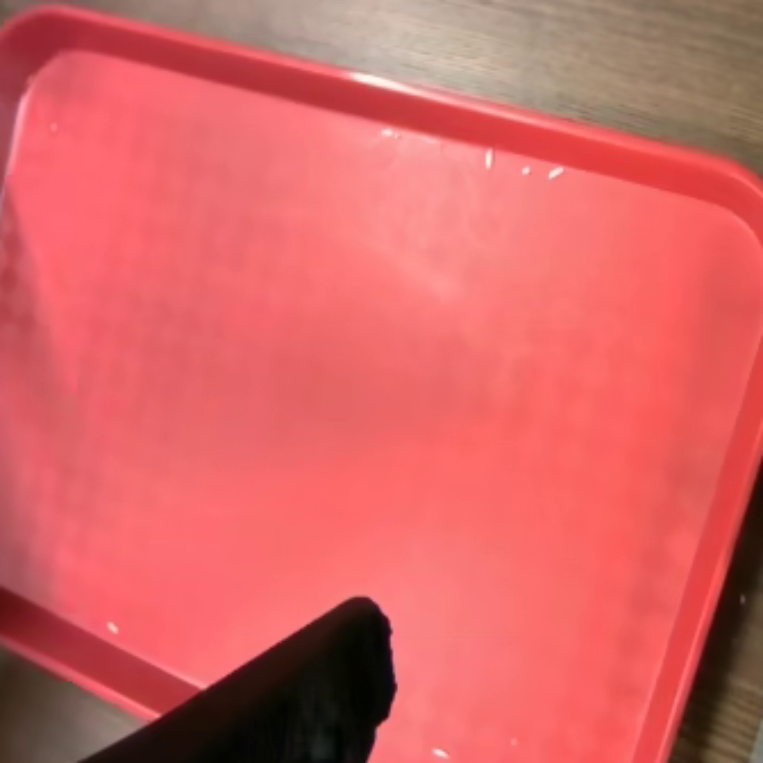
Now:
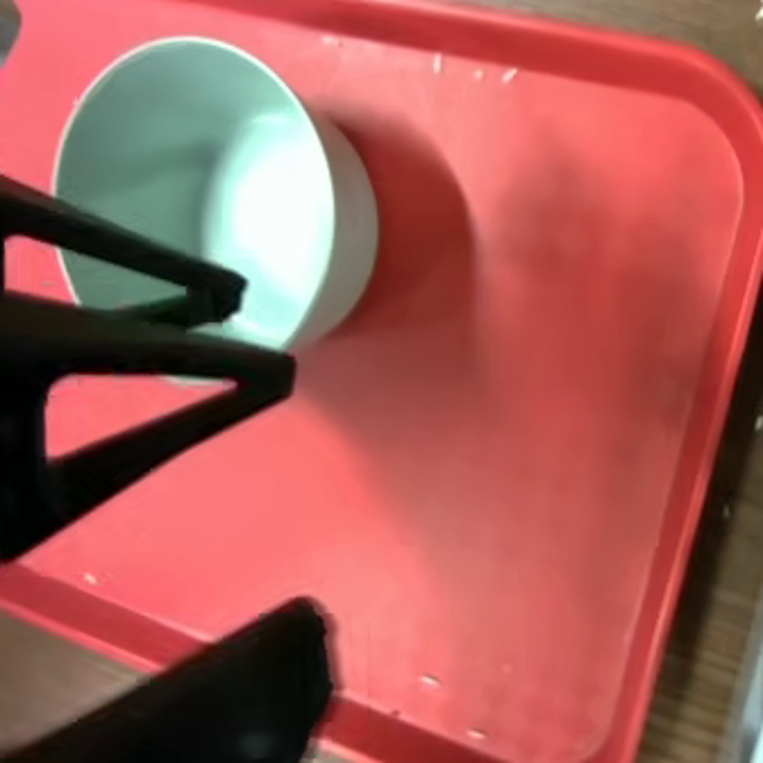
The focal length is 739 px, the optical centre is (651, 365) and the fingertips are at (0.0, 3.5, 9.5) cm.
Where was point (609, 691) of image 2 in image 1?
out of view
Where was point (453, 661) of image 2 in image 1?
[462, 734]
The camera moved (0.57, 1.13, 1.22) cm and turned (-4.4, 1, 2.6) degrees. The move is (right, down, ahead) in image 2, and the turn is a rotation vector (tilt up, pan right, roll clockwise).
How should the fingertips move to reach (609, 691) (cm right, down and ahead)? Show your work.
Same point in image 1: out of view, so can't triangulate
Depth by eye ≈ 28.6 cm
Right of the camera = (x - centre x) · depth / focal length = (609 - 651) · 28.6 / 739 = -1.6 cm
Down from the camera = (y - centre y) · depth / focal length = (691 - 365) · 28.6 / 739 = 12.6 cm
From the fingertips = (right, down, depth) - fingertips = (-1.6, 12.6, 28.6) - (0.0, 3.5, 9.5) = (-1.6, 9.1, 19.1) cm
Between the fingers? no
